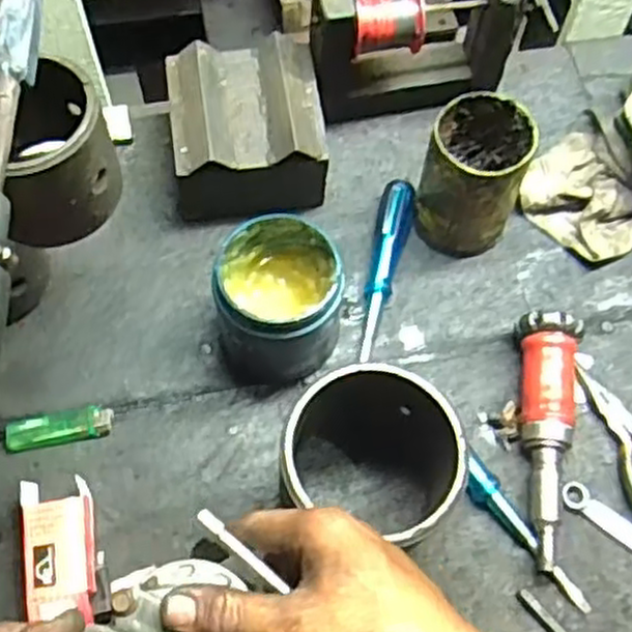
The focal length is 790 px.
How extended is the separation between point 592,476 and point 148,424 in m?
0.330

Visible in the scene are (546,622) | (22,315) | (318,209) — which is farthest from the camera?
(318,209)

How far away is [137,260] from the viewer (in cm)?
64.9

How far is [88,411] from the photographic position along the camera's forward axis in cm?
59.3

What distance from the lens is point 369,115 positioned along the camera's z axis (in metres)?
0.714

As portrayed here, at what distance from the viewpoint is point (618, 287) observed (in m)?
0.657

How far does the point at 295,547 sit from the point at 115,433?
0.246m

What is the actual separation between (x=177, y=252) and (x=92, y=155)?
22.3 cm

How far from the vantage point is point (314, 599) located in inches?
14.08

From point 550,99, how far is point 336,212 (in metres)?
0.232

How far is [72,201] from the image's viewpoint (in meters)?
0.446

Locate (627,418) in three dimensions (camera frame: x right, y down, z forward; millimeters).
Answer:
(230, 76, 597)

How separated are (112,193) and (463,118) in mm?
293

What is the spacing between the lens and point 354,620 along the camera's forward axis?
350 millimetres

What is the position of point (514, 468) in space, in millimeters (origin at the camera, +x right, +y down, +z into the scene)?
(145, 112, 589)

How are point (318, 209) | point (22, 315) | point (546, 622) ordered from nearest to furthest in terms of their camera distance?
point (546, 622) → point (22, 315) → point (318, 209)

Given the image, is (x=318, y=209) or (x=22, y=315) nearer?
(x=22, y=315)

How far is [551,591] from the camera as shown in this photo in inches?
21.76

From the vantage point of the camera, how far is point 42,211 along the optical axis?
43.9 centimetres

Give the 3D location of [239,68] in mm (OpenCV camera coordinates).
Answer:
(-63, -202, 638)

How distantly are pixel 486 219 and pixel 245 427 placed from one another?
246mm

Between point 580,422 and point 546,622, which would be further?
point 580,422

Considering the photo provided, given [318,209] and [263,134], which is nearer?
[263,134]
